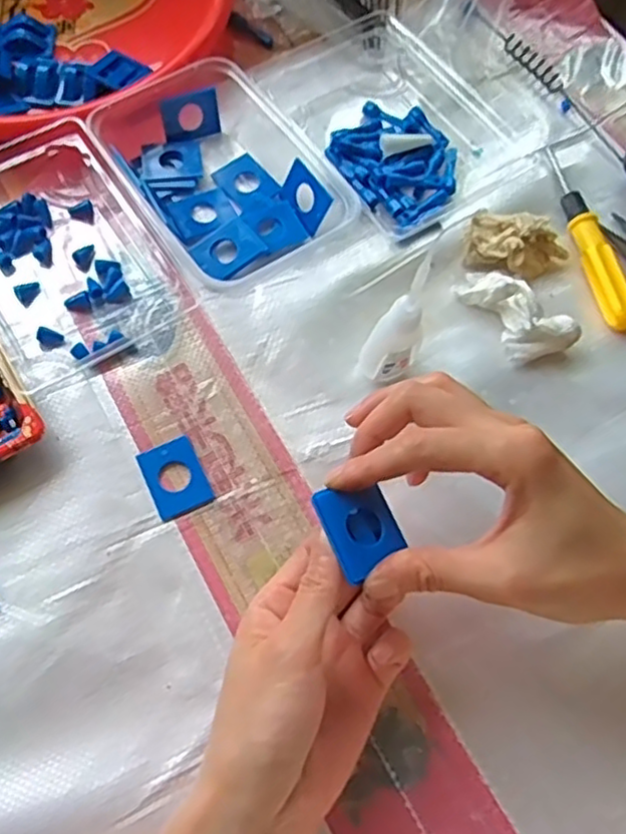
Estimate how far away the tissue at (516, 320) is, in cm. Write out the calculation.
Endpoints: (477, 272), (554, 353)
Physical size ≈ 6.7 cm
Size in pixels = √((554 - 477)² + (353 - 272)²) = 112 px
Focal length ≈ 690 px
Depth = focal length · physical size / size in pixels = 690 · 6.7 / 112 = 41.3 cm
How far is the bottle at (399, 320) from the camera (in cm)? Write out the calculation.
Endpoints: (433, 248), (360, 375)
Physical size ≈ 7.9 cm
Size in pixels = √((433 - 360)² + (375 - 248)²) = 146 px
Depth = focal length · physical size / size in pixels = 690 · 7.9 / 146 = 37.3 cm
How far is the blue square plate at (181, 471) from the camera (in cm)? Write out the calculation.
Endpoints: (160, 444), (190, 512)
Physical size ≈ 4.1 cm
Size in pixels = √((190 - 160)² + (512 - 444)²) = 74 px
Depth = focal length · physical size / size in pixels = 690 · 4.1 / 74 = 38.2 cm
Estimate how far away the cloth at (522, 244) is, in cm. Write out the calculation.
Endpoints: (464, 236), (569, 255)
Physical size ≈ 6.6 cm
Size in pixels = √((569 - 464)² + (255 - 236)²) = 107 px
Depth = focal length · physical size / size in pixels = 690 · 6.6 / 107 = 42.6 cm
